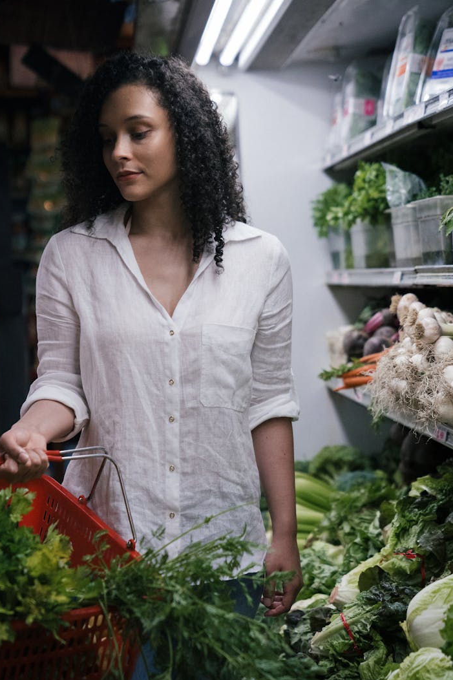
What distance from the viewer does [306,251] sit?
4410 millimetres

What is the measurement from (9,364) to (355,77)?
513 cm

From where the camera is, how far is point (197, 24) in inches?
136

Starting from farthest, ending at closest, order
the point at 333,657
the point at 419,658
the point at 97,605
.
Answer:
1. the point at 333,657
2. the point at 419,658
3. the point at 97,605

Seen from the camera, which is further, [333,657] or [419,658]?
[333,657]

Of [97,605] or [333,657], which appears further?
[333,657]

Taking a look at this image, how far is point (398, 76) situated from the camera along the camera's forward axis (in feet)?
10.8

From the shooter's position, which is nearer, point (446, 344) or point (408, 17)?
point (446, 344)

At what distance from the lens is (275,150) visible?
4.37 meters

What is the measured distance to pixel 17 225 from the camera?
7.92 m

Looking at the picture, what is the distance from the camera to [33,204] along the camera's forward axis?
23.0 ft

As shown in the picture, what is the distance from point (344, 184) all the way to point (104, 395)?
2599 mm

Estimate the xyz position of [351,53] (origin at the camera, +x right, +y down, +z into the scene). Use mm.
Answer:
(679, -1548, 4126)

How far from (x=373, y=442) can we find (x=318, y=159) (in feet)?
5.53

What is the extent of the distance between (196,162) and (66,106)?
560cm

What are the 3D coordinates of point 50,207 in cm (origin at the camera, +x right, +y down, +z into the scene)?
(-162, -122, 702)

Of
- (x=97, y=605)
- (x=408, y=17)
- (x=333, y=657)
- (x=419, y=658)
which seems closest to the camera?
(x=97, y=605)

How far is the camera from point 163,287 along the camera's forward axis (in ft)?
6.60

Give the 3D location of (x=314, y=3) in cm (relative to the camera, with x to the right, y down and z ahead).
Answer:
(37, -142, 322)

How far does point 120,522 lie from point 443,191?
184 cm

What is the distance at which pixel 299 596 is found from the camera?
315cm

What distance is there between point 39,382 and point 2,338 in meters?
6.08

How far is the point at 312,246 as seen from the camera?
4418mm
